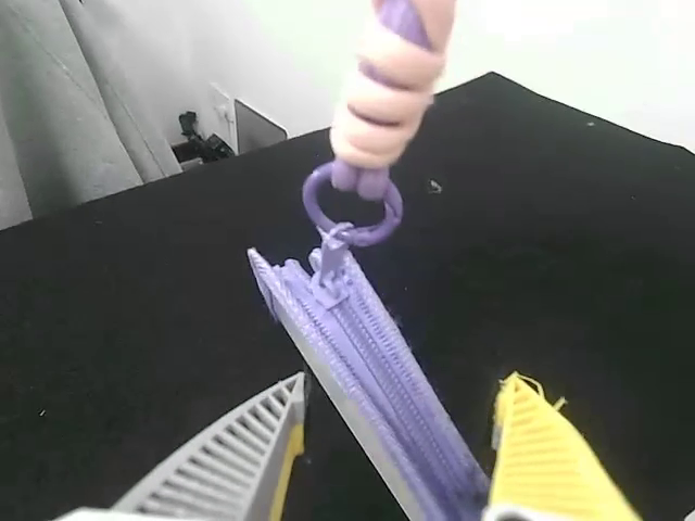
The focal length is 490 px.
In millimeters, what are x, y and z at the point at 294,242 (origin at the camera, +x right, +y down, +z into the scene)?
(-35, -11, 421)

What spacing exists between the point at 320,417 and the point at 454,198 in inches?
9.83

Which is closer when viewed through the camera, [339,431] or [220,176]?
[339,431]

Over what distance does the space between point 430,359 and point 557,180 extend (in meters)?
0.254

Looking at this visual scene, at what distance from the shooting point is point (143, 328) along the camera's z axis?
0.356 metres

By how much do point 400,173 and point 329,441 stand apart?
283 mm

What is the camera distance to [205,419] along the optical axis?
30.9 centimetres

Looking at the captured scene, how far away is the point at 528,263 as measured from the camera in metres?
0.403

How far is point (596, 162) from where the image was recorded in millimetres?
507

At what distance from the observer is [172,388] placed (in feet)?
1.061

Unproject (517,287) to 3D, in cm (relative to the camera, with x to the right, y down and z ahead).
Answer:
(14.1, 2.5, 38.5)

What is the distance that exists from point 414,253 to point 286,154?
0.616 feet

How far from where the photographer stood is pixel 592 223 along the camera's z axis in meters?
0.438

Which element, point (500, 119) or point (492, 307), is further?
point (500, 119)

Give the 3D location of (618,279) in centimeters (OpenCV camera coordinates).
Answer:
(22.2, 1.9, 39.0)

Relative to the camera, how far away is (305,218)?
0.445 m

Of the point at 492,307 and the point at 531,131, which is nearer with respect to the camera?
the point at 492,307

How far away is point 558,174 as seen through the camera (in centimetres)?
49.3

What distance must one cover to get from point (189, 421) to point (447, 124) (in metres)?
0.418

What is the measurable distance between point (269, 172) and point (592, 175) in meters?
0.320

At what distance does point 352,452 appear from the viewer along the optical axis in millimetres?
297
